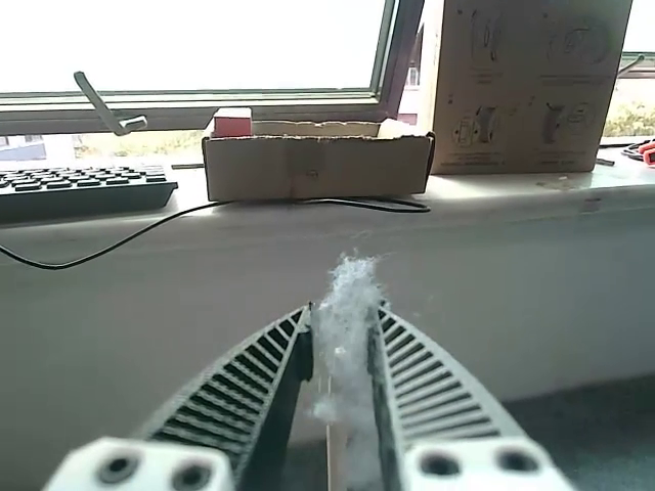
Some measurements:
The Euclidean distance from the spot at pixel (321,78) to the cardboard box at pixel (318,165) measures 40.8 cm.
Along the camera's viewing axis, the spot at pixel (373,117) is 74.1 cm out.
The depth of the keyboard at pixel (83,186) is 33.7 cm.
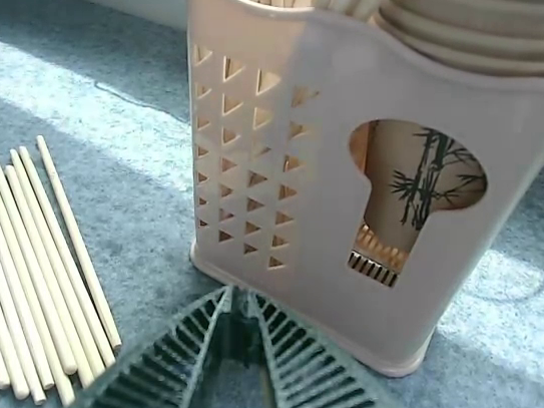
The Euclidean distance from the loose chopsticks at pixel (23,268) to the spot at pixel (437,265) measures 20.9 cm.
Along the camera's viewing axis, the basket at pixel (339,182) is 17.8 cm out.
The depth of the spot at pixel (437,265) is 17.5 cm.
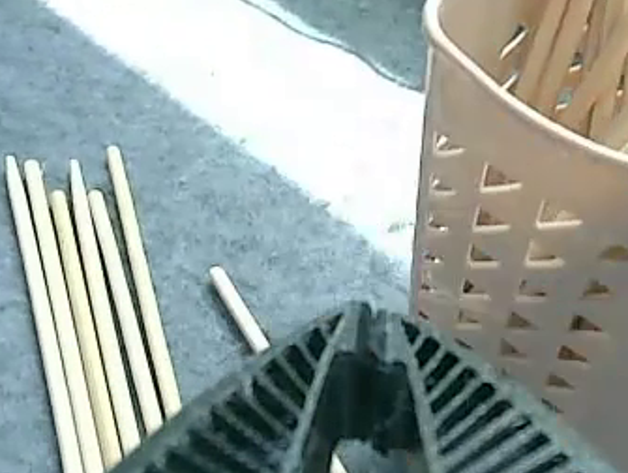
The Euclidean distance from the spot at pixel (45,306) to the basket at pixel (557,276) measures 19.1 cm.
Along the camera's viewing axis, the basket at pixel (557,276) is 19.4 cm out.
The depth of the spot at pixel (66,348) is 30.3 cm.
